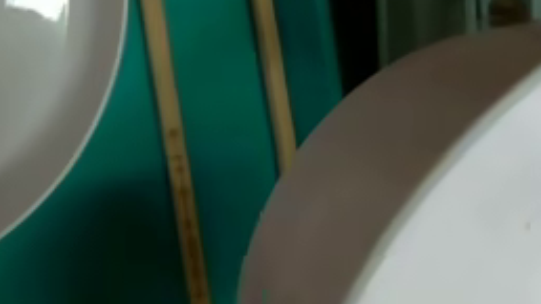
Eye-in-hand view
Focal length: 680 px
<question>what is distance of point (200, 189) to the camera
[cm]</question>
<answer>~24.2 cm</answer>
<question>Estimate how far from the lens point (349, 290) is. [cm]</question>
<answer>~7.2 cm</answer>
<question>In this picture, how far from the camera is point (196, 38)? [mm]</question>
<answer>~234 mm</answer>
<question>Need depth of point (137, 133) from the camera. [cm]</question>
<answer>~23.2 cm</answer>
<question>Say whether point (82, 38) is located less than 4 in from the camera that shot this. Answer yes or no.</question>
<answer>no</answer>
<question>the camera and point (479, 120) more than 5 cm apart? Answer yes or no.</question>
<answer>yes</answer>
